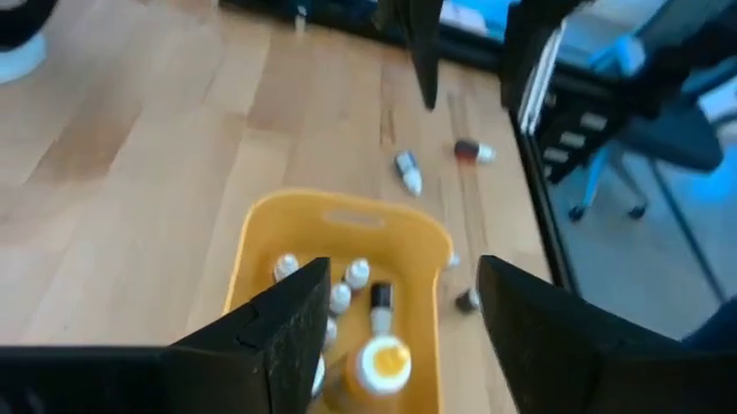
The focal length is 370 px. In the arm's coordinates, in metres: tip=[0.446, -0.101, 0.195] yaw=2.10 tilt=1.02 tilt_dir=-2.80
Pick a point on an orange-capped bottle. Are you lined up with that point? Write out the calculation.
Orange-capped bottle: pixel (366, 377)
Going straight down, the gripper lands at: (303, 399)
Gap right in the image: about 0.018 m
Gap up in the image: about -0.005 m (measured parallel to the ground, though from here the point appears above the landing spot)
Image right, in the arm's axes = (cos(yaw), sin(yaw)) = (cos(2.10), sin(2.10)) = (-0.505, 0.863)
Image up, in the arm's axes = (-sin(yaw), cos(yaw)) = (-0.863, -0.505)
Move = gap right * image right + gap up * image up = 0.018 * (-0.505, 0.863) + (-0.005) * (-0.863, -0.505) = (-0.005, 0.018) m
Goal = tip + move = (0.446, -0.101) + (-0.005, 0.018) = (0.441, -0.083) m
Distance to move = sqrt((-0.005)^2 + 0.018^2) = 0.019 m
Lined up (within 0.02 m)? 0.019 < 0.02, so yes
